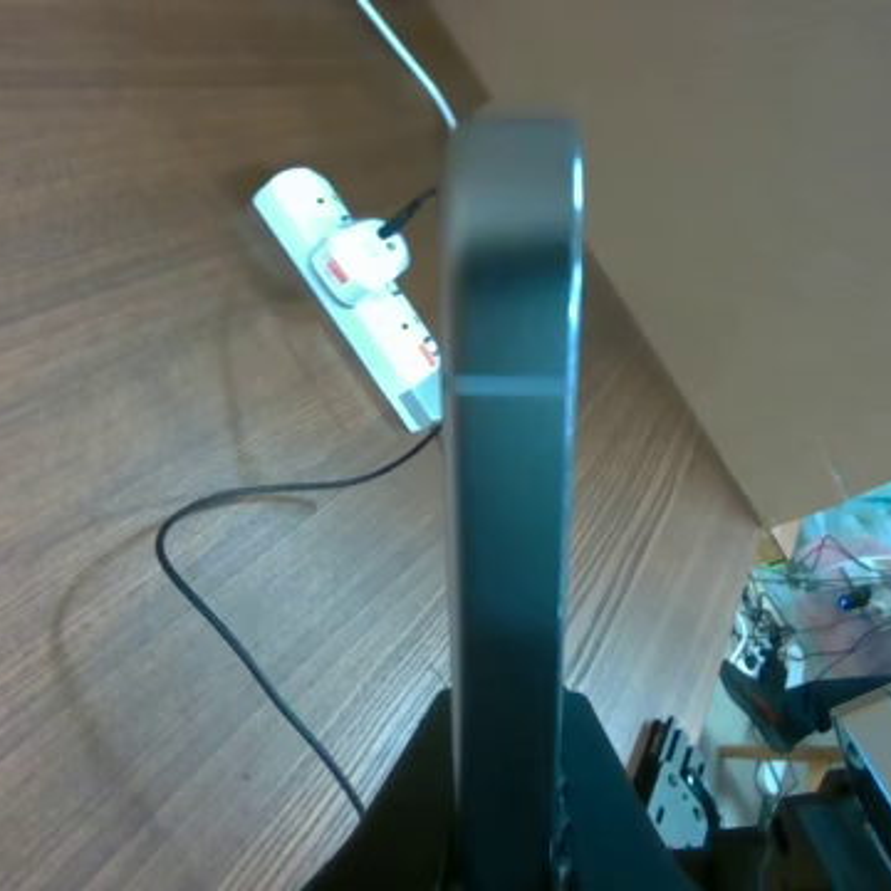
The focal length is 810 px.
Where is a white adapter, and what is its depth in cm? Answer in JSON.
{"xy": [320, 233], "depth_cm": 55.6}
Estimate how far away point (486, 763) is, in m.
0.06
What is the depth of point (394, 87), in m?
0.75
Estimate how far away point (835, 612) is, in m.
2.51
